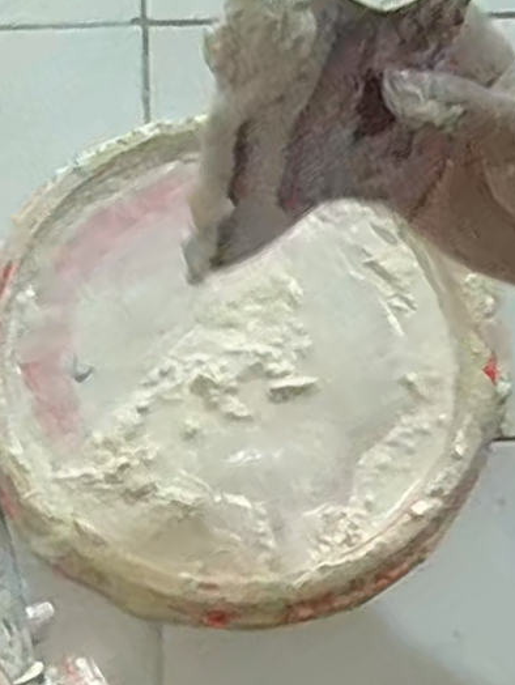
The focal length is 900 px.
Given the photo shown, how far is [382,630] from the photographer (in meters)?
0.499

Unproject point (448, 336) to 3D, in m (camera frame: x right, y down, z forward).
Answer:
(0.114, -0.004, 0.539)

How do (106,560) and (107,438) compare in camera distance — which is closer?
(106,560)

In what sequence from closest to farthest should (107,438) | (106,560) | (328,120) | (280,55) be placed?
(280,55), (328,120), (106,560), (107,438)

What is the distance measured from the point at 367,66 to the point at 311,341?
236 millimetres

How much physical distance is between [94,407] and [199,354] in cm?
6.9

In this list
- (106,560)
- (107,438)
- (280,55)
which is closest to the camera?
(280,55)

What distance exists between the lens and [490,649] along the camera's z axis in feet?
1.643

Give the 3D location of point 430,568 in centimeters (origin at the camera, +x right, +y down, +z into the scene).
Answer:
(9.7, 12.7, 51.0)

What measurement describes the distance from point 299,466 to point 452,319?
12.7cm

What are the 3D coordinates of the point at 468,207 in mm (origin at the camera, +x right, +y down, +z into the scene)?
(89, -57, 383)

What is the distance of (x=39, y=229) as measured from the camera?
0.552 metres

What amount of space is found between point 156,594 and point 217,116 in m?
0.278

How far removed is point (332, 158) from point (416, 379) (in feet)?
0.699

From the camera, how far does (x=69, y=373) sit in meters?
0.533

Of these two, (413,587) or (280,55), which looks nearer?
(280,55)

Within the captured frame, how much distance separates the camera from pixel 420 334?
1.784 ft

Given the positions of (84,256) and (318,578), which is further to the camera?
(84,256)

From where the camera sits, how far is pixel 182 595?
476 mm

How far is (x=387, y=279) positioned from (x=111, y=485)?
0.680 feet

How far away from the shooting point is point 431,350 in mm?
539

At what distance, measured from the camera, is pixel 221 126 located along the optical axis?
299 millimetres

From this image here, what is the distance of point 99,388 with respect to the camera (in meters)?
0.534
